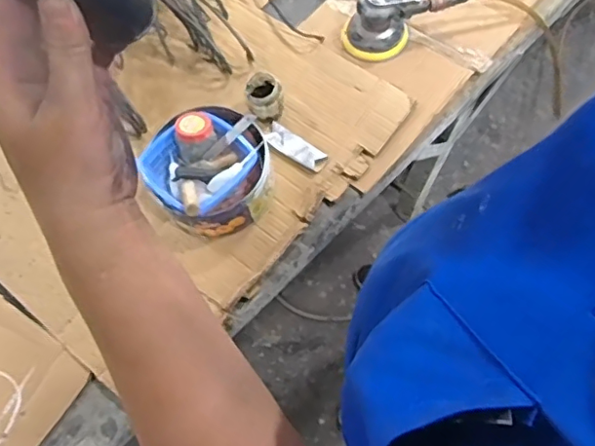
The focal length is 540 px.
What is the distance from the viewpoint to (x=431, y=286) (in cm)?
28.9

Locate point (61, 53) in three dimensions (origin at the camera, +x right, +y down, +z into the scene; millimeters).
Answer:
(-109, -79, 250)

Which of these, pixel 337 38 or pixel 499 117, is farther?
pixel 499 117

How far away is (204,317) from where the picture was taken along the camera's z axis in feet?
1.06

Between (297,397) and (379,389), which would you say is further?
(297,397)

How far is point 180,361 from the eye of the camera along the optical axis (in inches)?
11.83

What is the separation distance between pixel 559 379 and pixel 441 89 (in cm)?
77.4

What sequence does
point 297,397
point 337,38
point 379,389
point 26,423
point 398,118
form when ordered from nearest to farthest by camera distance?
point 379,389 → point 26,423 → point 398,118 → point 337,38 → point 297,397

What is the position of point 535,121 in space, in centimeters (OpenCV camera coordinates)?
(70.6, -30.3, 161.0)

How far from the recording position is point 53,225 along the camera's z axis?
272mm

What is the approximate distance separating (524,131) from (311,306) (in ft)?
2.69

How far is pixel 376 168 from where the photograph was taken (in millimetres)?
877

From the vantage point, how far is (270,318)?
4.765 feet

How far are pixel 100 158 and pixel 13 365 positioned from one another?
0.67 m

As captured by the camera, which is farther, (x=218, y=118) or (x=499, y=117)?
(x=499, y=117)

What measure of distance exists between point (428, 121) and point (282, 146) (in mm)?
249

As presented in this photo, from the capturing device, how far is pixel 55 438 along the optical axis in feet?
2.51

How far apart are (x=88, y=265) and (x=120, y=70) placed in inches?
30.90

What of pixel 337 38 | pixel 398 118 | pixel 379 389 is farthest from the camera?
pixel 337 38

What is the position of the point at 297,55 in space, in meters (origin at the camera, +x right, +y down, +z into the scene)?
(0.001, -0.297, 0.957)

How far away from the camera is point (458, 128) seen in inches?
42.28

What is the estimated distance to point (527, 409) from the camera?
0.20m

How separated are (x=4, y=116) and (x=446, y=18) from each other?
0.89 metres
